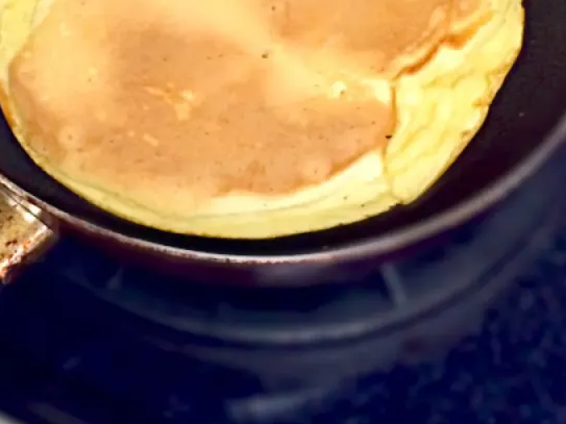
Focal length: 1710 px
the pancake @ (255,11) camera depth: 600 mm
range to the gas burner @ (336,313): 566 mm
real distance the pan rim @ (254,246) to the gas burner @ (336,313): 35 mm
depth reading for the pan rim @ (254,246): 564 mm
camera range to the surface at (535,41): 616 mm
the surface at (323,127) ↔ the pancake @ (255,11) distance: 53 mm
